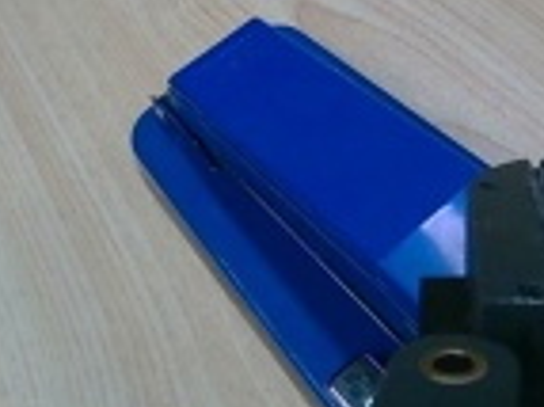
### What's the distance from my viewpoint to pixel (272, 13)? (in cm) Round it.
about 22 centimetres

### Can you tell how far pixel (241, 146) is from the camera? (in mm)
about 173 millimetres

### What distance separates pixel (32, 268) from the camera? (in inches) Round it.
about 8 inches

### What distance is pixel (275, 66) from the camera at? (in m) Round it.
about 0.19 metres

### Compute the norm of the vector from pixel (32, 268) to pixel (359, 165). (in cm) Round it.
about 8 centimetres

